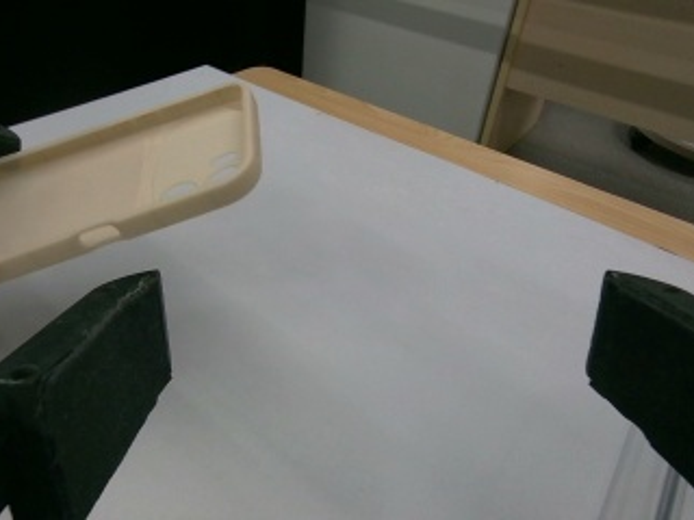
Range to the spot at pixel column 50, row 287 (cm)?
29.9 centimetres

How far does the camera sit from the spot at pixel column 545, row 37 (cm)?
129.6 centimetres

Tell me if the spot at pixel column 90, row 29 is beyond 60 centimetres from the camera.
Yes

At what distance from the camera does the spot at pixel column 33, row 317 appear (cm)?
28.0 centimetres

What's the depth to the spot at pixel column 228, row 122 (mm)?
229 millimetres

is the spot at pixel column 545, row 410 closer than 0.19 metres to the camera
No

